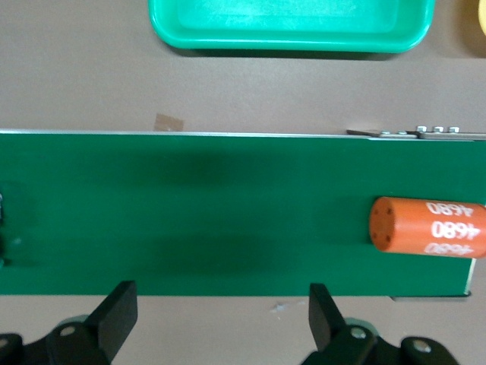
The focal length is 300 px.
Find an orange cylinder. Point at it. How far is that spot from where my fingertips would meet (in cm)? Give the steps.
Where the fingertips would meet: at (225, 291), depth ~ 16.4 cm
Orange cylinder: at (405, 226), depth ~ 22.1 cm
Ahead = object depth - fingertip depth = 22.1 - 16.4 = 5.7 cm
Right of the fingertips ~ 13.3 cm
Down from the fingertips ~ -2.8 cm
Total distance = sqrt(ahead**2 + right**2 + down**2) = sqrt(5.7**2 + 13.3**2 + (-2.8)**2) = 14.7 cm
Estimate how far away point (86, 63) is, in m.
0.288
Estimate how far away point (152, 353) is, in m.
0.375
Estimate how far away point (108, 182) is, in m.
0.245
